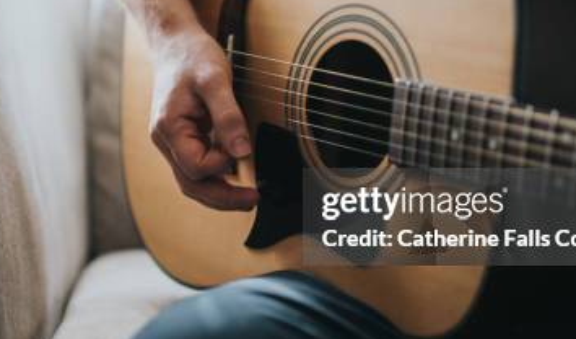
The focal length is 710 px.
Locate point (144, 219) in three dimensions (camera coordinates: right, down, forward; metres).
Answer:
(-0.21, 0.07, 1.03)

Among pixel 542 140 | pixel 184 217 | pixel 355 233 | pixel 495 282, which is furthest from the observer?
pixel 184 217

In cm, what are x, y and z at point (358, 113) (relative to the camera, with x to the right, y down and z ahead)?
(7, -6, 74)

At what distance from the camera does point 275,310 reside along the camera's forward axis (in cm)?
64

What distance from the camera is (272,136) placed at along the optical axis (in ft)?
2.74

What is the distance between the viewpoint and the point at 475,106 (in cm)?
57

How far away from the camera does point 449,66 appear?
2.06 feet

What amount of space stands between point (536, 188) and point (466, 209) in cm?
9

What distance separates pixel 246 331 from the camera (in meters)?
0.61

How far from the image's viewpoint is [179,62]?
0.83 metres

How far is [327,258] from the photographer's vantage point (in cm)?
78

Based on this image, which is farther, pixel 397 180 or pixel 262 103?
pixel 262 103

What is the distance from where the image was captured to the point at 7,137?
31.1 inches

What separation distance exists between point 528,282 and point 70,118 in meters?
0.78

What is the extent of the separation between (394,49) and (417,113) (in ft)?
0.31

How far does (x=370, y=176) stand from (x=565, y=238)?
0.19 meters

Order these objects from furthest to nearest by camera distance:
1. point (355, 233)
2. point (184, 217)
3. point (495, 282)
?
point (184, 217), point (355, 233), point (495, 282)

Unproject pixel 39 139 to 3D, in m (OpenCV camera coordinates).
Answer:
(-0.34, -0.04, 0.93)

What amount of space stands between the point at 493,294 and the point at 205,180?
0.35m

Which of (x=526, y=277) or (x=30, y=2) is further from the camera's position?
(x=30, y=2)

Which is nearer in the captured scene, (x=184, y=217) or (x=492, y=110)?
(x=492, y=110)

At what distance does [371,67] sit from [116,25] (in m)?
0.75

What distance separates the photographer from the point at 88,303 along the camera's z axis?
3.13 ft
